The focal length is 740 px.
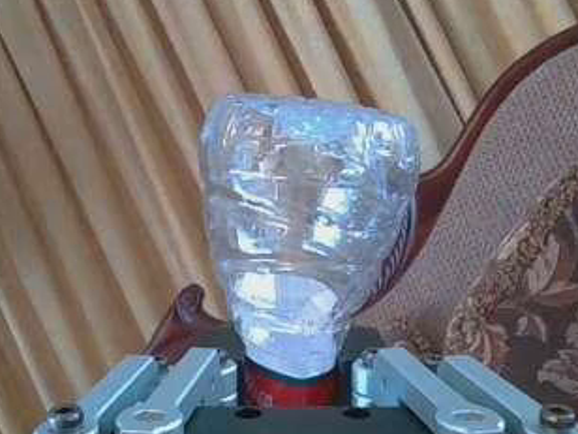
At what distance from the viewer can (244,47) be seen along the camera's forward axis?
2276mm

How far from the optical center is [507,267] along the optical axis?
1465 mm

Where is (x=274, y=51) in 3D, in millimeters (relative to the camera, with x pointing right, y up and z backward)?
(-45, 513, -2260)

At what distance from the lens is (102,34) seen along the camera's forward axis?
235.9 centimetres

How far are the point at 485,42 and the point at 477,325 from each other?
41.92 inches

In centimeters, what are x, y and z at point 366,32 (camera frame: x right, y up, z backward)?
(22.8, 54.5, -216.5)

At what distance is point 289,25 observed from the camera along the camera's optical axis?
2.225m

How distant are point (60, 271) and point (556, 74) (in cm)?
170.7

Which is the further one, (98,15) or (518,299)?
(98,15)

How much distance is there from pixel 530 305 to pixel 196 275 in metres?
1.231

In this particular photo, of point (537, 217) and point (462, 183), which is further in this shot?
point (462, 183)

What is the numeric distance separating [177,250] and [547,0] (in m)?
1.359

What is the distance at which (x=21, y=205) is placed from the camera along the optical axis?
2.493 meters

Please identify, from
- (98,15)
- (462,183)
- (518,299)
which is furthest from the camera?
(98,15)

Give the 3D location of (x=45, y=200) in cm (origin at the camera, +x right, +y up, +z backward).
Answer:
(-83.2, 5.8, -247.6)

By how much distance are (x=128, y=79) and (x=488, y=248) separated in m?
1.313

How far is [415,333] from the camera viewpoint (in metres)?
1.614

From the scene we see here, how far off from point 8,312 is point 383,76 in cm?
151.0

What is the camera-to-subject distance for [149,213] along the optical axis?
7.947 feet

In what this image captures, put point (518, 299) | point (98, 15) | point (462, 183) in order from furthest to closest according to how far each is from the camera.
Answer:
point (98, 15)
point (462, 183)
point (518, 299)

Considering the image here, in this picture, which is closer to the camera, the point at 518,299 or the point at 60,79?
the point at 518,299

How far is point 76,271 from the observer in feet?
8.201

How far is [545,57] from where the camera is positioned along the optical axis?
5.349 feet
